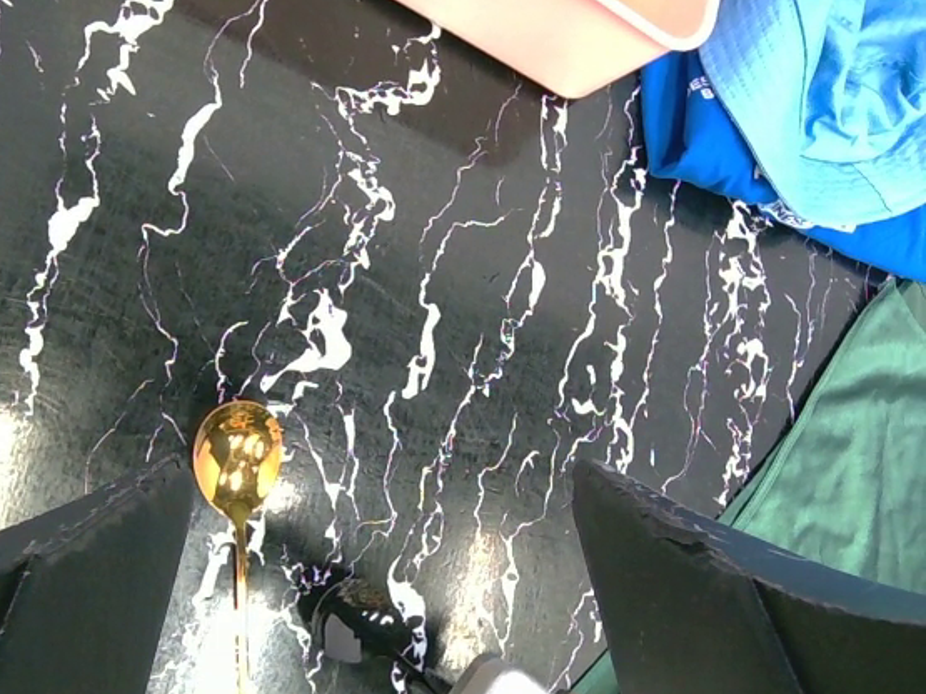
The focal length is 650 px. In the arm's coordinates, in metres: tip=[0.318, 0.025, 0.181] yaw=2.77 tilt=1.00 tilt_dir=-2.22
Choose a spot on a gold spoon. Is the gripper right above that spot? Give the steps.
Gold spoon: pixel (237, 441)
Spot straight below the gripper: (259, 454)
Gap right in the picture ≈ -0.010 m
Gap up in the picture ≈ 0.006 m
Picture right, in the arm's axes = (cos(yaw), sin(yaw)) = (cos(2.77), sin(2.77)) = (-0.932, 0.363)
Picture up, in the arm's axes = (-sin(yaw), cos(yaw)) = (-0.363, -0.932)
Move = gap right × picture right + gap up × picture up = -0.010 × (-0.932, 0.363) + 0.006 × (-0.363, -0.932) = (0.007, -0.009) m
New position = tip + move = (0.318, 0.025) + (0.007, -0.009) = (0.325, 0.016) m
Length of the move = √(0.007² + (-0.009)²) = 0.011 m
Lined up (within 0.02 m)? 0.011 < 0.02, so yes
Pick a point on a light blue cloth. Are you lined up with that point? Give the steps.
Light blue cloth: pixel (813, 64)
Spot straight below the gripper: (259, 454)
Gap right in the picture ≈ 0.316 m
Gap up in the picture ≈ 0.236 m
Picture right, in the arm's axes = (cos(yaw), sin(yaw)) = (cos(2.77), sin(2.77)) = (-0.932, 0.363)
Picture up, in the arm's axes = (-sin(yaw), cos(yaw)) = (-0.363, -0.932)
Move = gap right × picture right + gap up × picture up = 0.316 × (-0.932, 0.363) + 0.236 × (-0.363, -0.932) = (-0.380, -0.105) m
New position = tip + move = (0.318, 0.025) + (-0.380, -0.105) = (-0.062, -0.080) m
Length of the move = √((-0.380)² + (-0.105)²) = 0.394 m
Lined up (within 0.02 m)? 0.394 ≥ 0.02, so no
